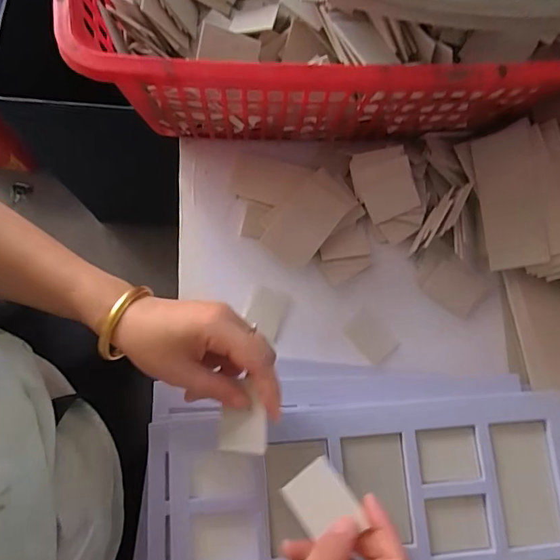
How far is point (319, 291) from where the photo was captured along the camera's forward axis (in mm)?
483

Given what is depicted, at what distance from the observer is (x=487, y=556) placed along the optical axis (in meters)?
0.373

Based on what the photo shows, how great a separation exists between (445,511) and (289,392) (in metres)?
0.165

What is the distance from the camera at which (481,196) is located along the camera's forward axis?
48.0 centimetres

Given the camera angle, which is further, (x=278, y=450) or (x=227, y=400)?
(x=278, y=450)

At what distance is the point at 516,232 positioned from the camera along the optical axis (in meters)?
0.457

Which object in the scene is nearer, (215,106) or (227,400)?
(227,400)

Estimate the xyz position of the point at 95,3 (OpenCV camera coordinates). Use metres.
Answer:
(-0.162, -0.243, 0.406)

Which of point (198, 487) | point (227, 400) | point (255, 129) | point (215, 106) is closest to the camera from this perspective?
point (227, 400)

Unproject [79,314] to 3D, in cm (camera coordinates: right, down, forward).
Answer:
(-14.9, 2.5, 34.0)

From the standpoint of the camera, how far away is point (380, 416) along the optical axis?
1.301ft

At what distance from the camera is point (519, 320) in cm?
46.4

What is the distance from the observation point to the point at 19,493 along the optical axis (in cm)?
30.9

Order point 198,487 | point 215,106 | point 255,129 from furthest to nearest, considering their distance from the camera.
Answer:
point 255,129
point 215,106
point 198,487

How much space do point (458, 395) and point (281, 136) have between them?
0.317m

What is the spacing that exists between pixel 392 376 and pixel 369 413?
0.053 metres

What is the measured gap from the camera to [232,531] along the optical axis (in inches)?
14.67

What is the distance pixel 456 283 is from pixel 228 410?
28.2cm

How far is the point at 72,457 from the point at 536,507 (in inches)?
15.23

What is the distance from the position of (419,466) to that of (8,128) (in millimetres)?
1141

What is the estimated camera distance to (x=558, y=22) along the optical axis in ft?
1.237

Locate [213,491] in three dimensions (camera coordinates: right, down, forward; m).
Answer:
(-0.055, 0.175, 0.377)

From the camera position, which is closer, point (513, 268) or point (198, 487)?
point (198, 487)
